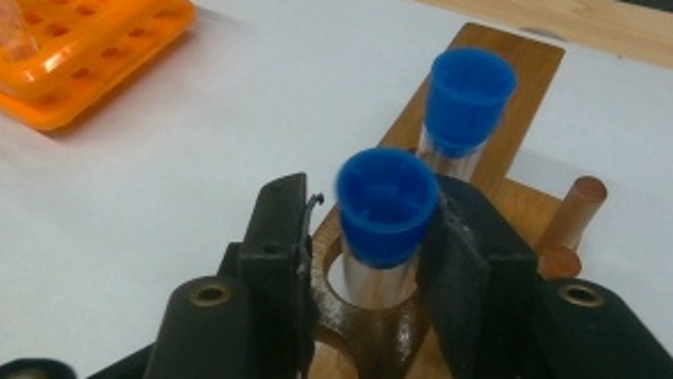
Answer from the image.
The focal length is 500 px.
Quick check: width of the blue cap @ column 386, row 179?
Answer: 1.5 cm
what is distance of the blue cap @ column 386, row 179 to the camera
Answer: 7.9 cm
